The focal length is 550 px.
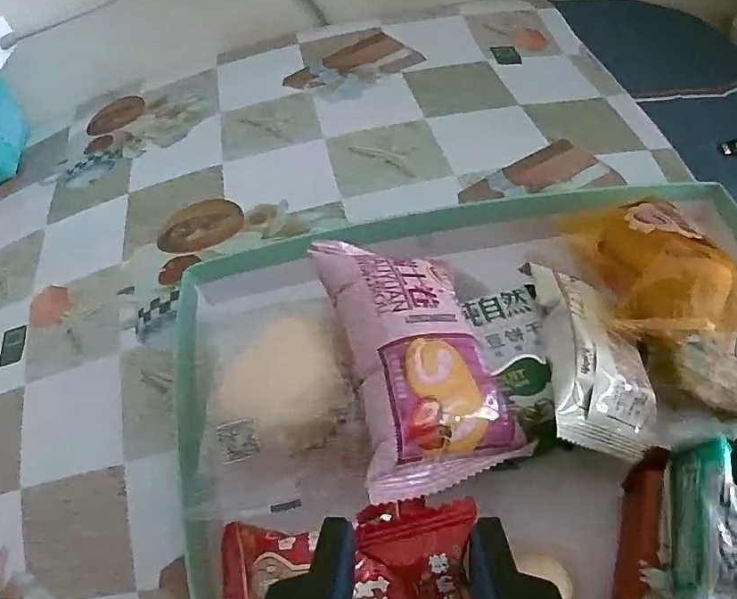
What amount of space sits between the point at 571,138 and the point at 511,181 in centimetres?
6.2

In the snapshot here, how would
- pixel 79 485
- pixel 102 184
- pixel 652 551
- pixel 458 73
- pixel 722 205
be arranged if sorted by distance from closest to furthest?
pixel 652 551, pixel 79 485, pixel 722 205, pixel 102 184, pixel 458 73

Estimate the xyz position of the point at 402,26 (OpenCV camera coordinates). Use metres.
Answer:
(0.024, -0.227, 0.412)

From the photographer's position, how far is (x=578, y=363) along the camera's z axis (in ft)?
0.609

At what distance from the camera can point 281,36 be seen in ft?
1.428

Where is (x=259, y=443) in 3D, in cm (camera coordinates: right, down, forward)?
(-4.0, 5.1, 18.9)

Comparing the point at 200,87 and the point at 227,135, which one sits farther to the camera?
the point at 200,87

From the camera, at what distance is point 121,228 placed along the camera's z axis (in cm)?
32.0

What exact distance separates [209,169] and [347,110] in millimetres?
99

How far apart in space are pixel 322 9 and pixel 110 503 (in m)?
0.408

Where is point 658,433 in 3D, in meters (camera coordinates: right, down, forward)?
(0.119, 0.052, 0.198)

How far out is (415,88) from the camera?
36.8 cm

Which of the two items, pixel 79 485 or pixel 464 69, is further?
pixel 464 69

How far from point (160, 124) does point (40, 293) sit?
0.157 m

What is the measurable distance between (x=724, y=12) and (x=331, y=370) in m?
0.610

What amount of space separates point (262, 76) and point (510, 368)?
305 mm

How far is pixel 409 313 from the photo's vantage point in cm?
19.0

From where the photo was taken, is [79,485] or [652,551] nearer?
[652,551]

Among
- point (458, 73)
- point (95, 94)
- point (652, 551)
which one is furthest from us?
point (95, 94)

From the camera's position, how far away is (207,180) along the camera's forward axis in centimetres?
33.4

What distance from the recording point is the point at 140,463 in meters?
0.232

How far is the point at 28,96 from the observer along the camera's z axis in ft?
1.299

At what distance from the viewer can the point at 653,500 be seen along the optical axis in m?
0.174
